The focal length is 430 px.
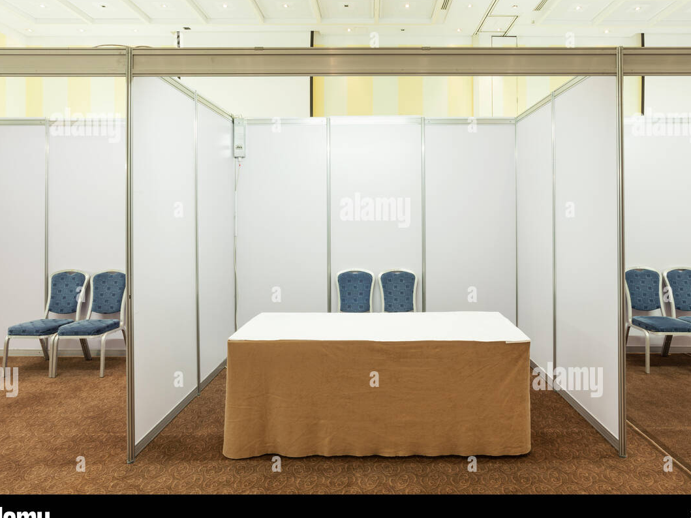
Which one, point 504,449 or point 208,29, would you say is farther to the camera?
point 208,29

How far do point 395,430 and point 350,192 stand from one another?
3.02 meters

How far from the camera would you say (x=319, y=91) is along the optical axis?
6.44m

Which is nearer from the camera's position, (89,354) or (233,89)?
(89,354)

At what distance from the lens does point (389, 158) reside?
5.07m

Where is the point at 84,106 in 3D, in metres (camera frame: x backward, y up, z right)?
(-6.75, 2.35, -3.98)

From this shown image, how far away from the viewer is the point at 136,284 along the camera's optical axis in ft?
9.96

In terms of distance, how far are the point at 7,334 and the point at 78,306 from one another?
66 cm

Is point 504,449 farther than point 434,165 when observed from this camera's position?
No

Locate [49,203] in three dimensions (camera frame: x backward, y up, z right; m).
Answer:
(-5.37, 0.67, -3.53)

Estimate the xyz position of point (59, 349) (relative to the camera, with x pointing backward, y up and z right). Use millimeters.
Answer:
(-5550, -1096, -3481)

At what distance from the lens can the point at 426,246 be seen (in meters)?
5.10

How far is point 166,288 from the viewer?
350cm

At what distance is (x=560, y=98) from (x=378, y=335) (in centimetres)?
264

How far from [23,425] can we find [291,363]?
239cm

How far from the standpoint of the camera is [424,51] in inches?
109

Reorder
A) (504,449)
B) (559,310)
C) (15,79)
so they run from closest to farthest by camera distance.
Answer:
(504,449) < (559,310) < (15,79)

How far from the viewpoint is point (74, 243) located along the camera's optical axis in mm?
5386

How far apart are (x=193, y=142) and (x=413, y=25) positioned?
13.9 feet

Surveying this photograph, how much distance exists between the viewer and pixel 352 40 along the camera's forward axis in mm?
6732

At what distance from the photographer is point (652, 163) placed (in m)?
4.77

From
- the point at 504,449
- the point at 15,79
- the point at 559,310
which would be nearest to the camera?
the point at 504,449

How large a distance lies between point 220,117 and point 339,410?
11.2 ft
